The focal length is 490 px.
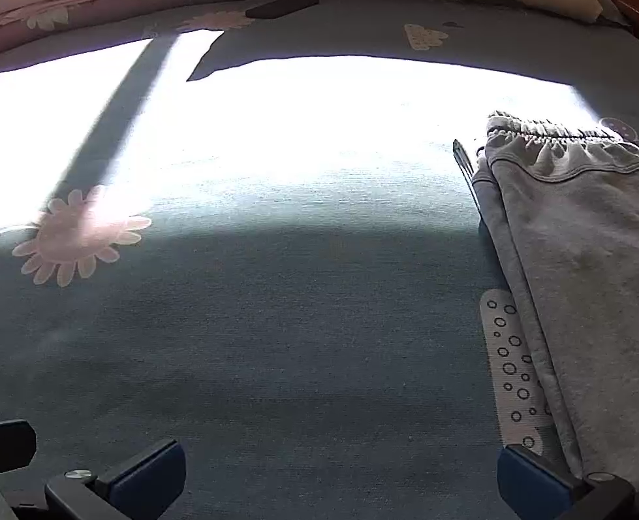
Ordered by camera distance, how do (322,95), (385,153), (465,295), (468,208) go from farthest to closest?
1. (322,95)
2. (385,153)
3. (468,208)
4. (465,295)

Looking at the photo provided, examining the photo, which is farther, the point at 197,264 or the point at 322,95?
the point at 322,95

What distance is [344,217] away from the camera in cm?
39.1

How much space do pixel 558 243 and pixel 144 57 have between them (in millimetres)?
692

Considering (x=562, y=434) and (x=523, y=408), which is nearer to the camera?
(x=562, y=434)

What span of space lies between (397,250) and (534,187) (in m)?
0.121

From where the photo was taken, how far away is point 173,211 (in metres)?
0.412

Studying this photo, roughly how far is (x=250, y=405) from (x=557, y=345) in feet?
0.630

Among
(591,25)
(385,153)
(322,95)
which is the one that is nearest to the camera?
(385,153)

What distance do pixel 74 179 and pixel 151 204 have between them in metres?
0.126

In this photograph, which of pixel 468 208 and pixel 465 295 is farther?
pixel 468 208

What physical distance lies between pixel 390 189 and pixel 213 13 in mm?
692

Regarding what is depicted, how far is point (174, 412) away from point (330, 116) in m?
0.354

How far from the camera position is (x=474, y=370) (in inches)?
11.63

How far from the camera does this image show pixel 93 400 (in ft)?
0.943

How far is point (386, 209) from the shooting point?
396 mm

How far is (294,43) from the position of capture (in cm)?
70.1

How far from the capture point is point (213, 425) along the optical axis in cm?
27.7

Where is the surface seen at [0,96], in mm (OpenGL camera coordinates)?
(-580, 322, -718)

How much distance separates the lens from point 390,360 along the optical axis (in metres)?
0.305

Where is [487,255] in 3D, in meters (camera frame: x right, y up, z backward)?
(0.129, 0.006, -0.359)

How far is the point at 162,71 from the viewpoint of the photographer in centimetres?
65.9

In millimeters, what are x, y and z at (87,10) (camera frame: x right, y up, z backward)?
(-545, 607, -946)
